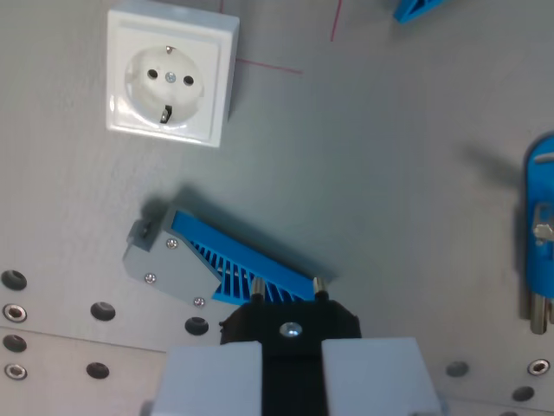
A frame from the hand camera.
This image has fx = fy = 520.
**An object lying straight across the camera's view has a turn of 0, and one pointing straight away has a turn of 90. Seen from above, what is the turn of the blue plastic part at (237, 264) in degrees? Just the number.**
33

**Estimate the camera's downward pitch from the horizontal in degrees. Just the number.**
62

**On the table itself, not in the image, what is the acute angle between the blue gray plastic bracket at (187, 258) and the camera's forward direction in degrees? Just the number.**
59

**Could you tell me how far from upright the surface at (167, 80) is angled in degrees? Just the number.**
82

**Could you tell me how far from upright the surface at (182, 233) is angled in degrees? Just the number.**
1

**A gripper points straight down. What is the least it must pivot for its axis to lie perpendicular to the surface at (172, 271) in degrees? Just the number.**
1

